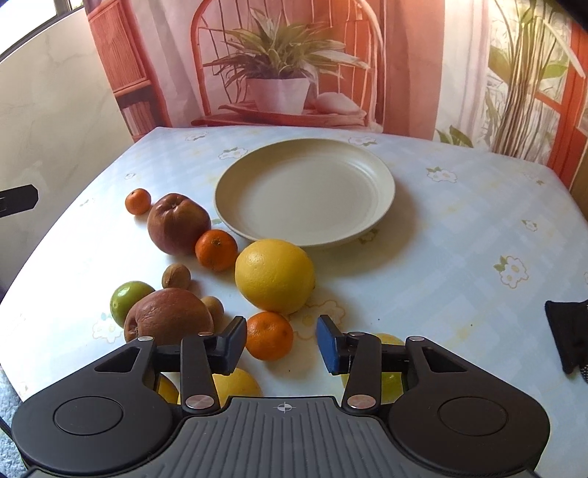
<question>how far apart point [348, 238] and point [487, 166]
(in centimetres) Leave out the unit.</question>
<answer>30.3</answer>
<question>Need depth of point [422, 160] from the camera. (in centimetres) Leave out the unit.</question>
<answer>33.8</answer>
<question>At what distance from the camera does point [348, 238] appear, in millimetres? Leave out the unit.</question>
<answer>227</answer>
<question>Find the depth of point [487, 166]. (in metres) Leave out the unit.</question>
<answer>0.319</answer>
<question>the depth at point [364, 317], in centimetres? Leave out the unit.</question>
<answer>20.7</answer>
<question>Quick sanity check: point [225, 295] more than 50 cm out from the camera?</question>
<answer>no</answer>
